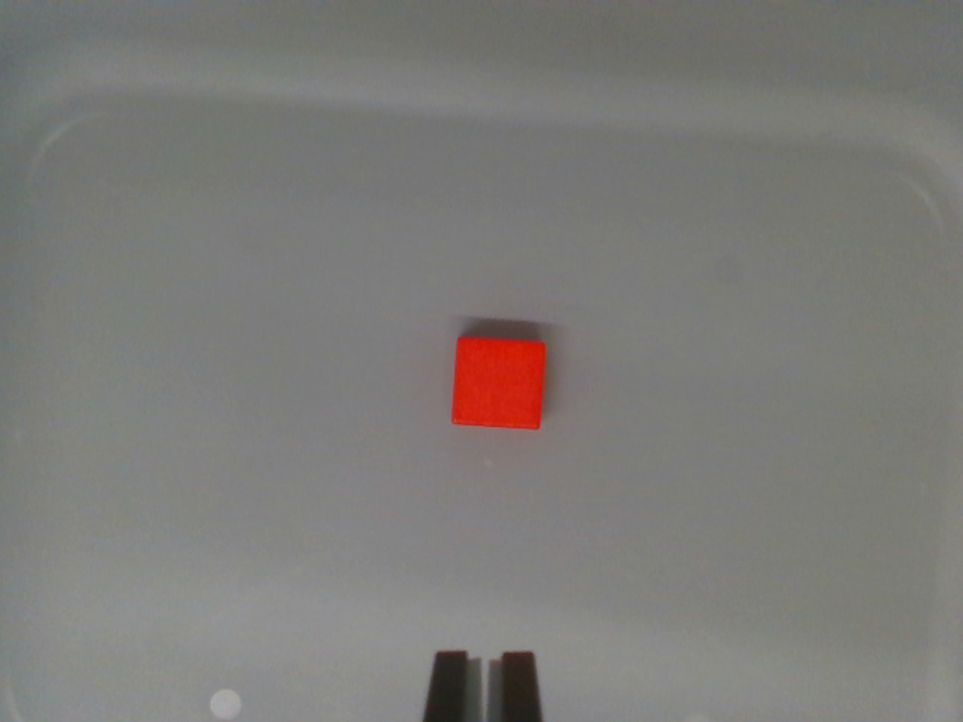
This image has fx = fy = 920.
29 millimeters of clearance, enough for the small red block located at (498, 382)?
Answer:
No
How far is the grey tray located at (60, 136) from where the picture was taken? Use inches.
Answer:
Approx. 18.2 inches
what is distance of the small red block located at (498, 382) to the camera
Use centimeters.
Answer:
Approx. 45.4 centimeters
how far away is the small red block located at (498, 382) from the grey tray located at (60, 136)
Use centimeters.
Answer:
Approx. 25.0 centimeters
